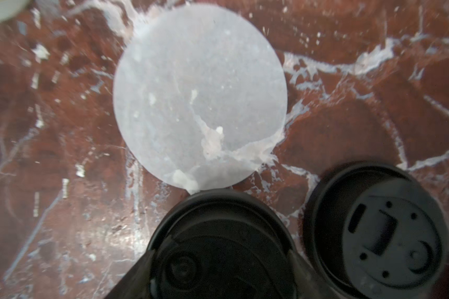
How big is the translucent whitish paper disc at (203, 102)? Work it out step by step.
Actual size ~ 12.3 cm
Opposite edges: (150, 23), (251, 173)
Size in pixels = sqrt((251 - 150)**2 + (173 - 23)**2) = 181 px
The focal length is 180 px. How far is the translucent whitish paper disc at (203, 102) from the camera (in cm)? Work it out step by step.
Distance = focal length * actual size / size in pixels = 180 * 12.3 / 181 = 12.2 cm
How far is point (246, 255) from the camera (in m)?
0.085
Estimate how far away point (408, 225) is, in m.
0.108
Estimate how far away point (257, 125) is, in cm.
12.6
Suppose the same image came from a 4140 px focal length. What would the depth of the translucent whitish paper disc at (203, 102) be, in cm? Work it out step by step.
Distance = focal length * actual size / size in pixels = 4140 * 12.3 / 181 = 281.3 cm
